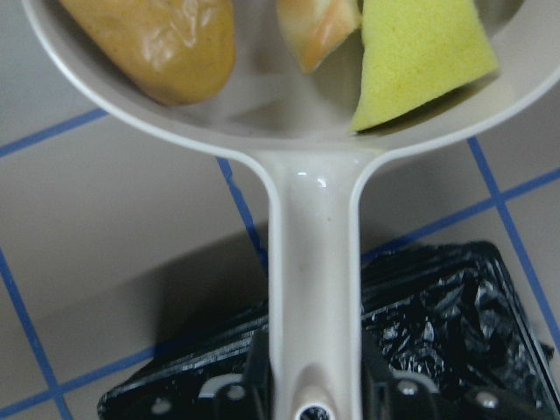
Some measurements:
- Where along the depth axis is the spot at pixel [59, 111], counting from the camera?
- 15.7 inches
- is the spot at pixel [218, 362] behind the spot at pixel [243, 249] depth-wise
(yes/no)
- no
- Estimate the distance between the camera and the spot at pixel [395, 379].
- 4.6 inches
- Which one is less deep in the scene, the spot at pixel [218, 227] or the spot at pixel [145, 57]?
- the spot at pixel [145, 57]
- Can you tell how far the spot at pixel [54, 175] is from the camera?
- 15.6 inches
